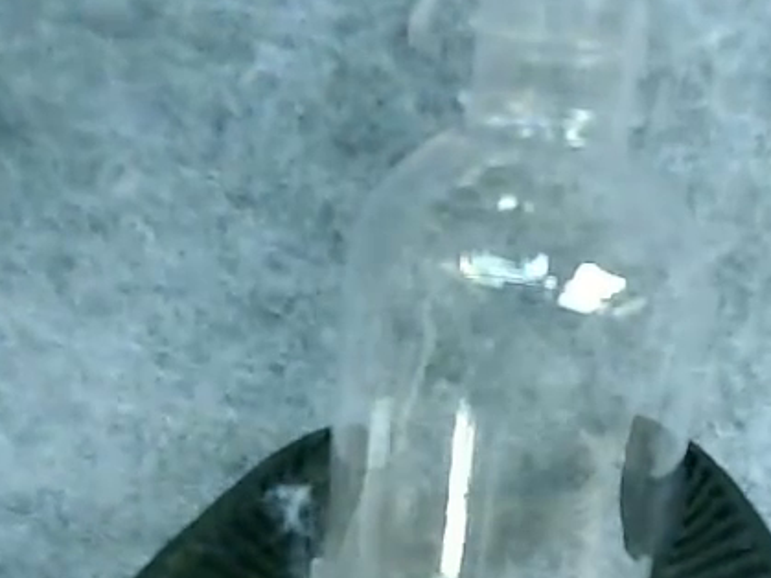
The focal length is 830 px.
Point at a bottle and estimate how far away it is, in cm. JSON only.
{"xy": [529, 291], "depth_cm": 10.6}
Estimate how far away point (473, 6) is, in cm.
10.0
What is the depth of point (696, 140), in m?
0.11
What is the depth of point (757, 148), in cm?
10.6
